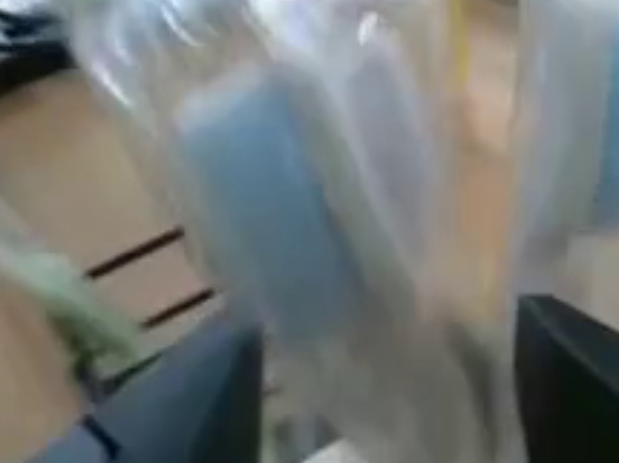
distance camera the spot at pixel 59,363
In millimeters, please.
361 mm

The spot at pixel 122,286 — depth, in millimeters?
396 mm

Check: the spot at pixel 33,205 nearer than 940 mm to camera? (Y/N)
Y

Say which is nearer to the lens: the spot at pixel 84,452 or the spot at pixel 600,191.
the spot at pixel 84,452

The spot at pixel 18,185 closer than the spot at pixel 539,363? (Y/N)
N

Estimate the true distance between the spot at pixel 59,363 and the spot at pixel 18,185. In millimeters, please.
148 mm

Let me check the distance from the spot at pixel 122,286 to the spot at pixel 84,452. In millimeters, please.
333 mm

